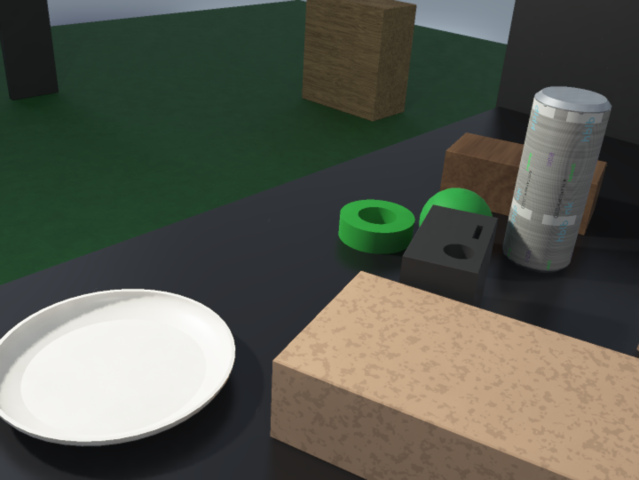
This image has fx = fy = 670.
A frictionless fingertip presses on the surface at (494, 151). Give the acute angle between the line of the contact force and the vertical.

0 deg

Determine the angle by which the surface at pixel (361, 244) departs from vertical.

0 deg

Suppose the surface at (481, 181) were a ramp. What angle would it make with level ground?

90 deg

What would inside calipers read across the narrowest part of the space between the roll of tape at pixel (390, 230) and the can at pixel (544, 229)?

7.3 cm

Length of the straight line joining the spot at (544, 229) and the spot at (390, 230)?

11.5 cm

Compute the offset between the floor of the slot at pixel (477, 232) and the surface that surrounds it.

0.6 cm

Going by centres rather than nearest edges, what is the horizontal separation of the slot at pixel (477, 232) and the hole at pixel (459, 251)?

3.2 cm

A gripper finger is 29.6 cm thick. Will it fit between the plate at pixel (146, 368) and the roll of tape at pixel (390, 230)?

no

